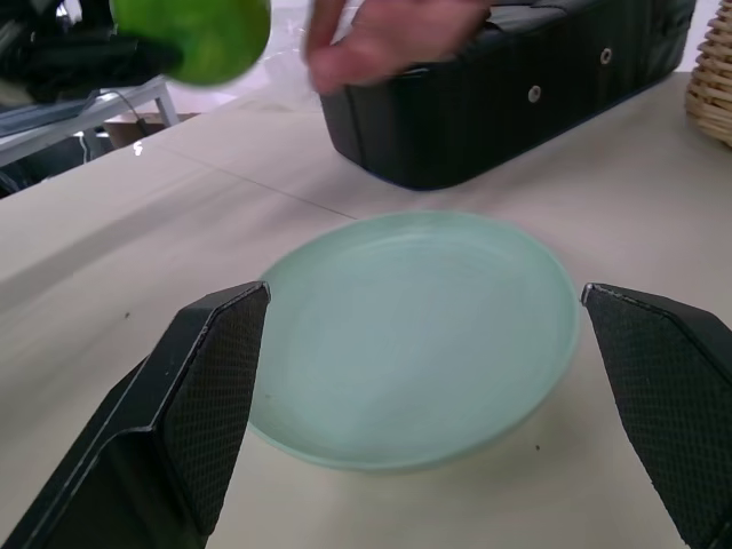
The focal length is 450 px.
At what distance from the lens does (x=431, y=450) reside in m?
0.187

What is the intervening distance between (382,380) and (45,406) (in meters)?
0.211

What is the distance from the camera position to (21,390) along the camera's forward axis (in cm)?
29.0

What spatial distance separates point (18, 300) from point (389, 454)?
37.3 cm

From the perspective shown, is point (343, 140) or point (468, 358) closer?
point (468, 358)

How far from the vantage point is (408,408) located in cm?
21.0

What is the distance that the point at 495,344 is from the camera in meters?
0.228

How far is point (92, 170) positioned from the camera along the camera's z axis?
0.656m

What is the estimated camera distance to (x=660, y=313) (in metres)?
0.076

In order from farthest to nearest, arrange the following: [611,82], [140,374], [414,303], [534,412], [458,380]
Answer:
[611,82] → [414,303] → [458,380] → [534,412] → [140,374]

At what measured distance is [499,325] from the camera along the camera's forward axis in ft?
0.781

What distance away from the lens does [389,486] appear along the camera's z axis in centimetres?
18.4

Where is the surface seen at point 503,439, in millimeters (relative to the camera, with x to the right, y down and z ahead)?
(57, 66, 179)

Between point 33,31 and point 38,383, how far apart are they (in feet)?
0.690

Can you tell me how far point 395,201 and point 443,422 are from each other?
0.749 feet

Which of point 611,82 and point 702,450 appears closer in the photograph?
point 702,450

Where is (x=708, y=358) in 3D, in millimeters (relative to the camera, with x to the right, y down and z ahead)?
(51, 12, 65)

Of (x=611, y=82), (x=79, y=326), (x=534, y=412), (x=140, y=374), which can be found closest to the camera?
(x=140, y=374)

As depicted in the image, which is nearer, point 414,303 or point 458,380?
point 458,380

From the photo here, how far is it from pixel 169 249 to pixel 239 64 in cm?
22.1

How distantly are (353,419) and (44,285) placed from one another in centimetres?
34.6

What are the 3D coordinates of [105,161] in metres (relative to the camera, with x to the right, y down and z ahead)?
(-0.385, -0.169, 0.679)

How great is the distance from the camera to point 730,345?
0.066 metres
